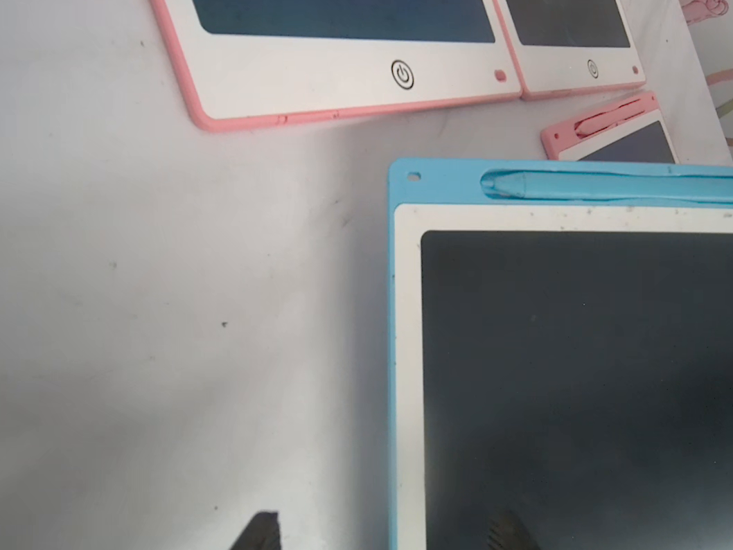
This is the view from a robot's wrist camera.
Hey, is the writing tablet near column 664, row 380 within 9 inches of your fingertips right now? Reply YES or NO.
YES.
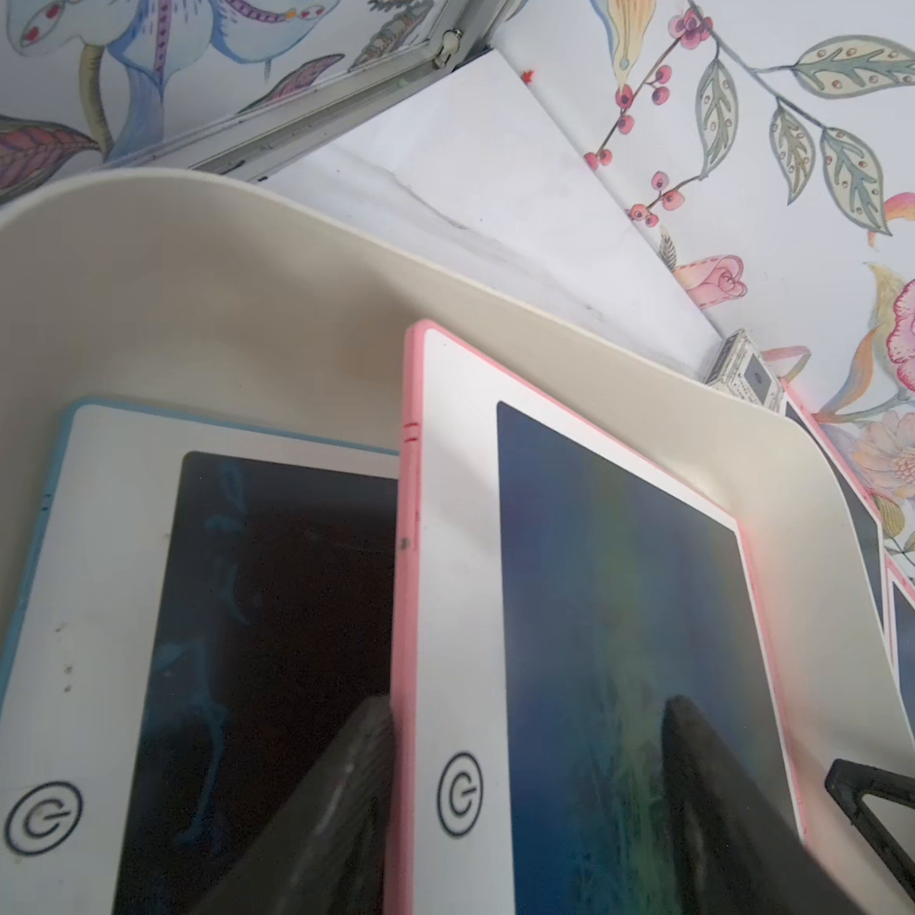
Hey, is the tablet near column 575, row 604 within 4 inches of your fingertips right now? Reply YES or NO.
YES.
